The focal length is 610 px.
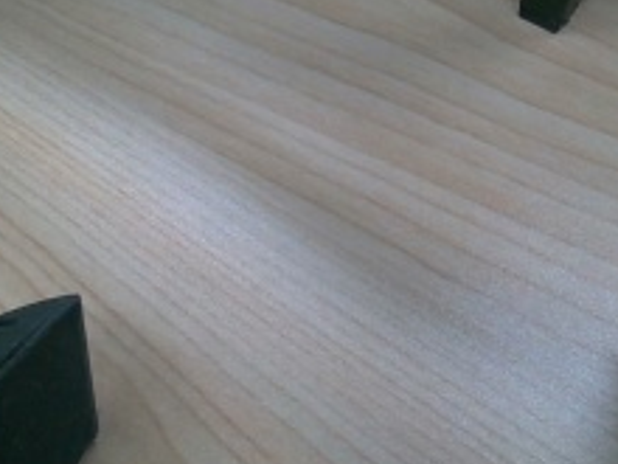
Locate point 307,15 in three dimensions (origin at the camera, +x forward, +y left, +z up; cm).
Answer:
(14.2, 0.0, 4.9)

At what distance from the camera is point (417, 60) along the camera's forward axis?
133 mm

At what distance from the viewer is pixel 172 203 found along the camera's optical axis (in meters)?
0.117

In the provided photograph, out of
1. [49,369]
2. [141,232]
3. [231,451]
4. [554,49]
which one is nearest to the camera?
[49,369]

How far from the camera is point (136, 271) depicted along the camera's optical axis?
11.0 centimetres

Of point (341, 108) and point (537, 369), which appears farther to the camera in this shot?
point (341, 108)

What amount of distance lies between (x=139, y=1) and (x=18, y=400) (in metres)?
0.108

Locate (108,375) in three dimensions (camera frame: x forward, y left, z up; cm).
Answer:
(10.0, 3.3, -2.4)

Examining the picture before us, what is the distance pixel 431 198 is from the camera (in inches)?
4.55

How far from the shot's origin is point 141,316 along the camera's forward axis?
10.5 centimetres

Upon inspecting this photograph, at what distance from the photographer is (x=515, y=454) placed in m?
0.091

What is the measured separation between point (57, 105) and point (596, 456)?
121mm

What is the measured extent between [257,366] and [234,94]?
2.35 inches

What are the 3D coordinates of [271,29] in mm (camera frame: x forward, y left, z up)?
(140, 8, 45)

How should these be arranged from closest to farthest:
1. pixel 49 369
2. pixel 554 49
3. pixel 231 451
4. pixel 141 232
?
pixel 49 369, pixel 231 451, pixel 141 232, pixel 554 49

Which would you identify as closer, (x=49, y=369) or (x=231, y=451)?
(x=49, y=369)

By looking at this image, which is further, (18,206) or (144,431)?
(18,206)

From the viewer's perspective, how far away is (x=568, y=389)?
0.096m

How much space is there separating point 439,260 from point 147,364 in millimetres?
53

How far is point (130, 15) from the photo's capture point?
143 mm

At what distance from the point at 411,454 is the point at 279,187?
54 millimetres

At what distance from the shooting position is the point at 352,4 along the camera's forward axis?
143 mm

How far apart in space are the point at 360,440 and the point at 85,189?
0.070 meters
